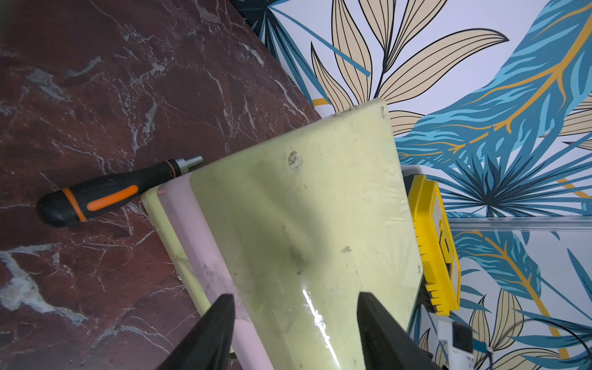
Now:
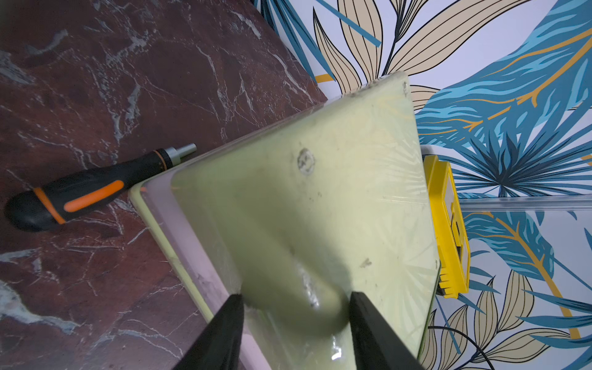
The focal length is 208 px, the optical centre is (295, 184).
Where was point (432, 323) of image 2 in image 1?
[425, 343]
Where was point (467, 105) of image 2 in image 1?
[450, 130]
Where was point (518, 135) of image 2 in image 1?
[498, 158]
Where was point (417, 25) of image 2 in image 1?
[402, 60]
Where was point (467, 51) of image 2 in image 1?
[446, 83]
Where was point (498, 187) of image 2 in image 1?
[485, 207]
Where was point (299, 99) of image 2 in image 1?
[297, 119]
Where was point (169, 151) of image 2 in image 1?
[179, 161]
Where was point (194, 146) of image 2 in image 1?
[201, 158]
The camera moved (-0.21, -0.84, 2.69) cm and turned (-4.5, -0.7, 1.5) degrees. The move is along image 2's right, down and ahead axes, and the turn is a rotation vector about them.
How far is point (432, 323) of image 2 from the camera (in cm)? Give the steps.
Same point in image 1: (425, 343)
Lens distortion: small, but non-square pixels can throw off triangulation
Depth ≈ 69.5 cm
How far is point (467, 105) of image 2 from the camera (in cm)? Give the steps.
Same point in image 1: (450, 130)
Lens distortion: small
Corrected for the turn = (450, 130) rotated by (4.5, 0.7, -1.5) degrees = (456, 107)
Parallax in x = 456 - 467 = -11 px
Pixels from centre = 456 - 295 = 161 px
Depth = (focal length · move right - pixels from centre · move ahead) / parallax = (208 · (-0.21) - 161 · 2.69) / (-11) = (-43.68 - 433.09) / (-11) = -476.77 / (-11) = 43.3 cm
